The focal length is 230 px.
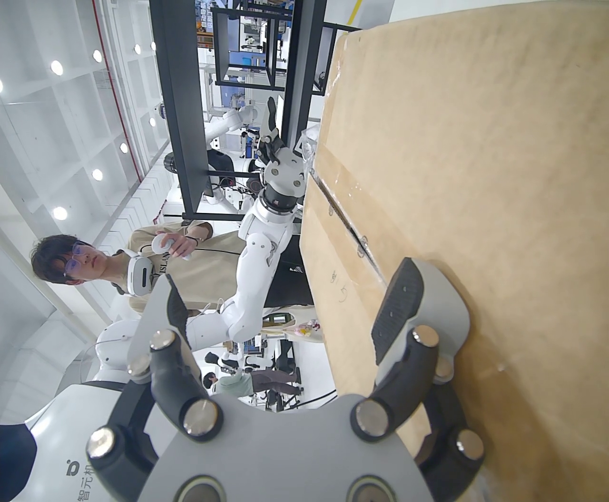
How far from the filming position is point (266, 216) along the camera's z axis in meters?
0.418

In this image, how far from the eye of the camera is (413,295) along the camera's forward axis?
8.7 cm

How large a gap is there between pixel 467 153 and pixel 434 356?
7.1 cm

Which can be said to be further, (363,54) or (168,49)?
(168,49)

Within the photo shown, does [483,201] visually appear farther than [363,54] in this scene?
No

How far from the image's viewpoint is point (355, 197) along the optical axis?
0.602 feet

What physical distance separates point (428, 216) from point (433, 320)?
44 millimetres

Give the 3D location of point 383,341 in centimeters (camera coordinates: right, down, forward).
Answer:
(3.2, 3.7, 9.0)

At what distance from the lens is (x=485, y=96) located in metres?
0.072

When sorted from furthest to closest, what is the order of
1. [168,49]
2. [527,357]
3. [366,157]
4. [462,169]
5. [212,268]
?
[212,268], [168,49], [366,157], [462,169], [527,357]

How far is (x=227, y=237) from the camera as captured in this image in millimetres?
915

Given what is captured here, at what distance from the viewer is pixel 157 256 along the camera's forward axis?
2.852ft

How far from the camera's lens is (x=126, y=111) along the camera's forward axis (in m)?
3.931

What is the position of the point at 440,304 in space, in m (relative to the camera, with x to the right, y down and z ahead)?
(0.050, 0.021, 0.081)

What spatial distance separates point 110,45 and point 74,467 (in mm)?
5618

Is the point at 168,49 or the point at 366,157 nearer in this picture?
the point at 366,157

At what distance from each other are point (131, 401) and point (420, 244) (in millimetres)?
124

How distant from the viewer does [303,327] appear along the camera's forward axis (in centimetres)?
128.6

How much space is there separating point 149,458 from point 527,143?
0.467 feet

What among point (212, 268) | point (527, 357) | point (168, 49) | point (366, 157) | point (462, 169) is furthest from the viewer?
point (212, 268)

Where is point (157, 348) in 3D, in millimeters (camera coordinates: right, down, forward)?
(-47, 33, 73)

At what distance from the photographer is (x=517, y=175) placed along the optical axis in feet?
0.208

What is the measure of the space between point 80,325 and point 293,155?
11.689 ft
